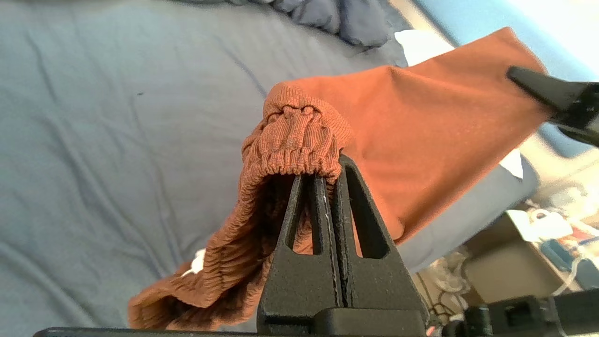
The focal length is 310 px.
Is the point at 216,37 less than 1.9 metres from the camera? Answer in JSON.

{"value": true}

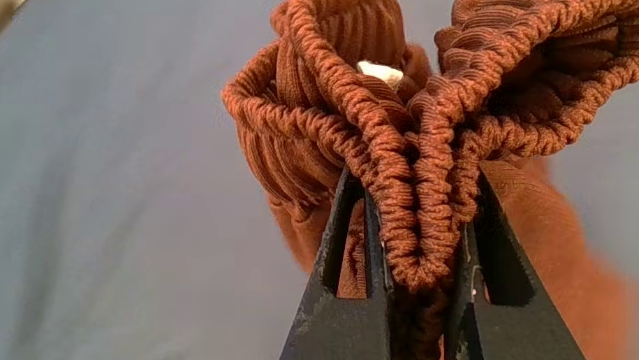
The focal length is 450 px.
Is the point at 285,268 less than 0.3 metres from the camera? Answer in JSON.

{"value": false}

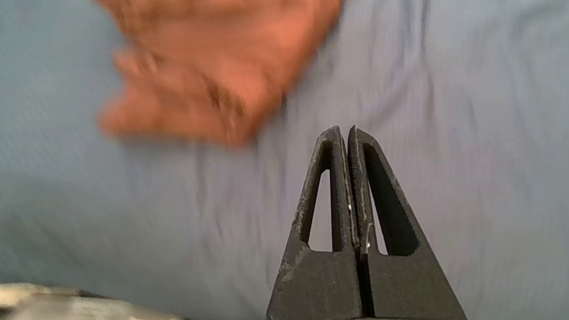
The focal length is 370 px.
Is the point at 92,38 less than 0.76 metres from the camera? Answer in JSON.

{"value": true}

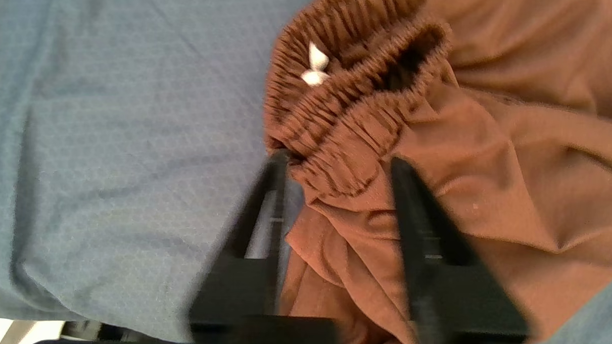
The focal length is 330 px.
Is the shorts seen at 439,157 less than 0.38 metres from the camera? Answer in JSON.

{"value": true}

